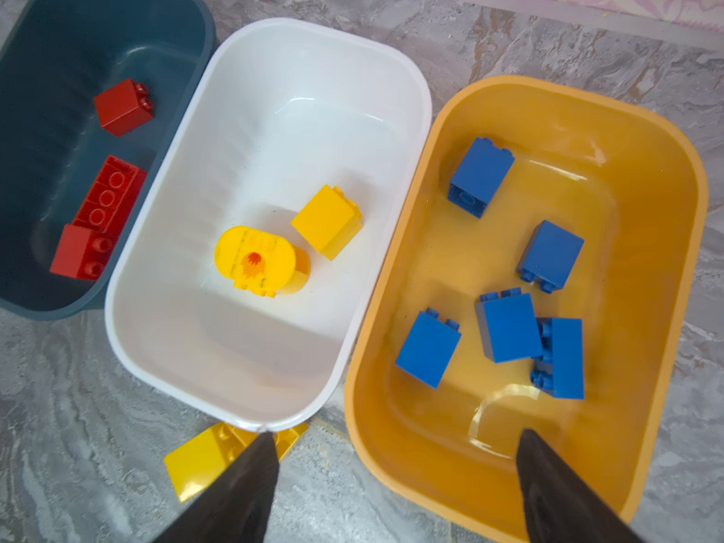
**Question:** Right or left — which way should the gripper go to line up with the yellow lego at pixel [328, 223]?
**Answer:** left

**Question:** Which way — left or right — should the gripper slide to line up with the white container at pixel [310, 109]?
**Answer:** left

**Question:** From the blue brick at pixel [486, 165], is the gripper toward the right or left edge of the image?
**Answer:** left

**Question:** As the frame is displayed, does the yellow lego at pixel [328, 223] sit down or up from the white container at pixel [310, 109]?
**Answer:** down

